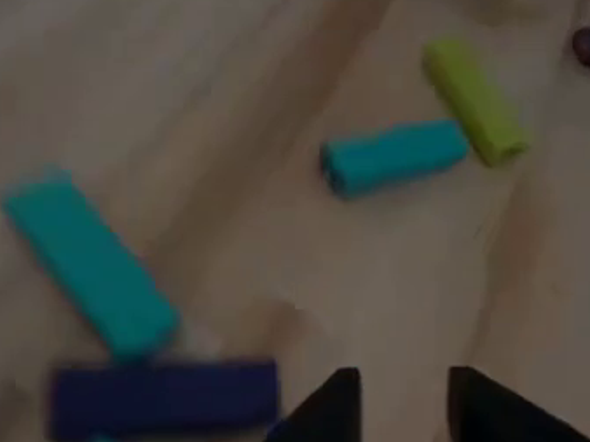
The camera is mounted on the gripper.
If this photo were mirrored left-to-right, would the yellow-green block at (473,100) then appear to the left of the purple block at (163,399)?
Yes

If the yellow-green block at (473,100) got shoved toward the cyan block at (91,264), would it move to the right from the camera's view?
No

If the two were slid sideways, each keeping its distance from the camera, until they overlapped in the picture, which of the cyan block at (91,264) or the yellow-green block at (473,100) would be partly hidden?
The yellow-green block

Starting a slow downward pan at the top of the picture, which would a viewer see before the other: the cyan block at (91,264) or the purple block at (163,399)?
The cyan block

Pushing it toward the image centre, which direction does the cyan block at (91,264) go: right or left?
Right

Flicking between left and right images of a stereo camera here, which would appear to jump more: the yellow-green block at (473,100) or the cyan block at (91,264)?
The cyan block

